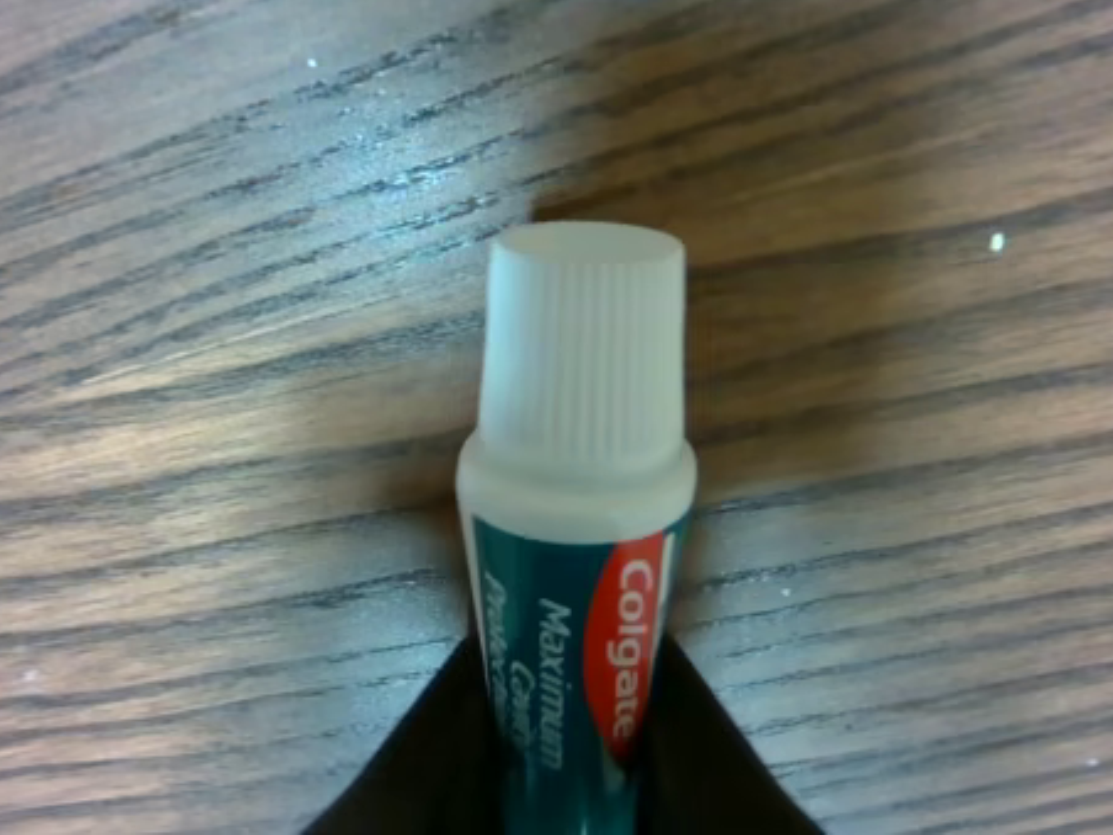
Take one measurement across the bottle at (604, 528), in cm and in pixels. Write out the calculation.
Physical size ≈ 1.9 cm
Edges: (464, 528), (685, 528)
Apparent size = 685 − 464 = 221 px
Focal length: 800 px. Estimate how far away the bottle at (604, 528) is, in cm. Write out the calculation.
Distance = focal length × physical size ÷ apparent size = 800 × 1.9 ÷ 221 = 6.9 cm
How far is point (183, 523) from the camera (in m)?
0.090
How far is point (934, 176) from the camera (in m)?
0.074
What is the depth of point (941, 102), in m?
0.072
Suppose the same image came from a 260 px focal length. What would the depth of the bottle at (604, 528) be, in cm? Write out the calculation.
Distance = focal length × physical size ÷ apparent size = 260 × 1.9 ÷ 221 = 2.2 cm
